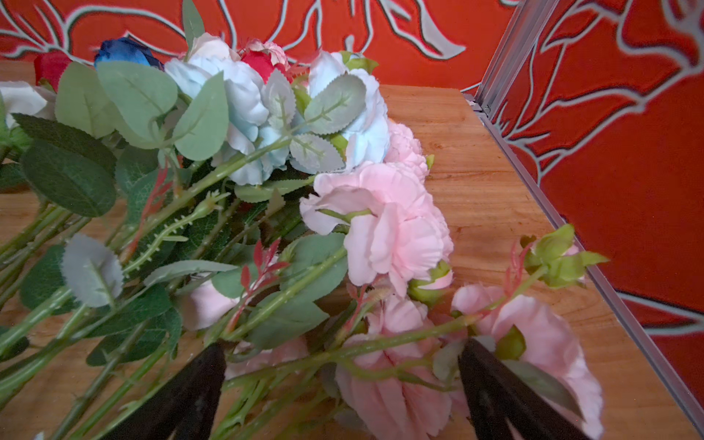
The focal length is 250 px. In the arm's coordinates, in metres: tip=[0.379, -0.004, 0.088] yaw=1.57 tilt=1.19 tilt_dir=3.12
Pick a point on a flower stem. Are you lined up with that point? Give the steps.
Flower stem: pixel (84, 400)
Spot straight below the gripper: (337, 369)
Offset right in the image: about -0.138 m
Offset up in the image: about -0.006 m
Image right, in the arm's axes = (cos(yaw), sin(yaw)) = (cos(1.57), sin(1.57)) = (0.001, 1.000)
Image up, in the arm's axes = (-sin(yaw), cos(yaw)) = (-1.000, 0.001)
Move = offset right * image right + offset up * image up = -0.138 * (0.001, 1.000) + (-0.006) * (-1.000, 0.001) = (0.006, -0.138) m
Goal = tip + move = (0.379, -0.004) + (0.006, -0.138) = (0.385, -0.142) m
Distance to move = sqrt(0.006^2 + (-0.138)^2) = 0.138 m
Lined up (within 0.02 m)? 0.138 >= 0.02, so no
